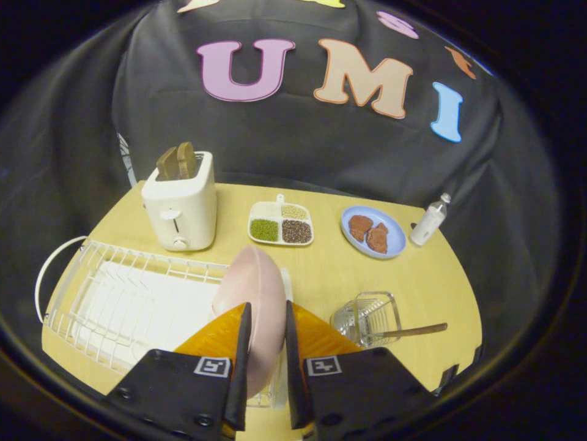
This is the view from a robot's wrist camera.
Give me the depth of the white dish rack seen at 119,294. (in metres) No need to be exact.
about 0.26 metres
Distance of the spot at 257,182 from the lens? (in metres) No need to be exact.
about 0.76 metres
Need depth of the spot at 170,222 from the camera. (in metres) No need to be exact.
about 0.32 metres
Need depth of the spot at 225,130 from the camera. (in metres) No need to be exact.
about 0.60 metres
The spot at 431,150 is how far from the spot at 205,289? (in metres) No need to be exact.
about 0.89 metres
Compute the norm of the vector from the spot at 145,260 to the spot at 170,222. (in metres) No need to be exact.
about 0.13 metres
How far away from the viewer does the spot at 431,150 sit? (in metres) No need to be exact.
about 0.60 metres
